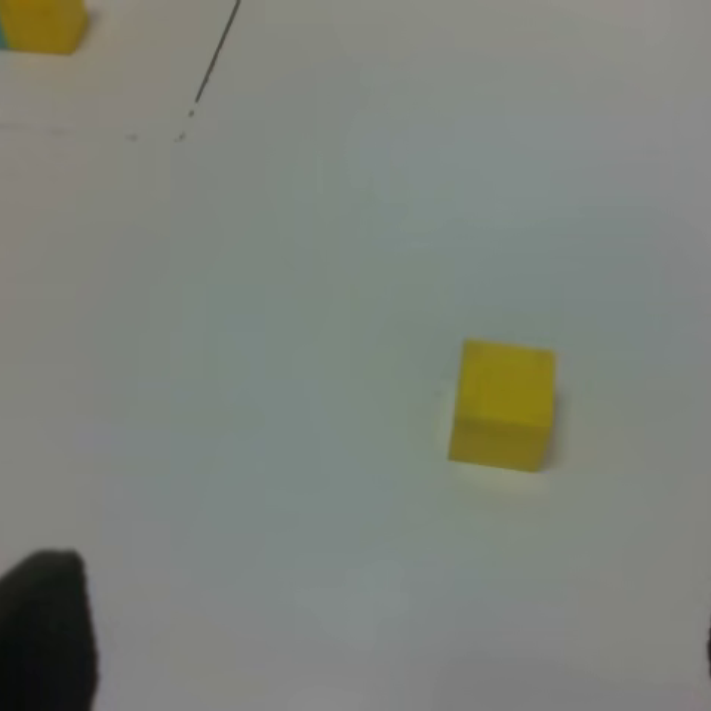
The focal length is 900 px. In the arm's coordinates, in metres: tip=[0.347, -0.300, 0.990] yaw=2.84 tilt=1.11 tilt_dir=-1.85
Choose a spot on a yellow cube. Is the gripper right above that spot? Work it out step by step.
Yellow cube: pixel (502, 422)
Where the gripper would land: below the picture
Gap right in the picture ~ 0.057 m
Gap up in the picture ~ 0.169 m
Picture right, in the arm's axes = (cos(yaw), sin(yaw)) = (cos(2.84), sin(2.84)) = (-0.955, 0.297)
Picture up, in the arm's axes = (-sin(yaw), cos(yaw)) = (-0.297, -0.955)
Move = gap right * picture right + gap up * picture up = 0.057 * (-0.955, 0.297) + 0.169 * (-0.297, -0.955) = (-0.105, -0.144) m
Target = tip + move = (0.347, -0.300) + (-0.105, -0.144) = (0.242, -0.444) m
Length of the move = sqrt((-0.105)**2 + (-0.144)**2) = 0.178 m
Lined up (within 0.02 m)? 0.178 >= 0.02, so no
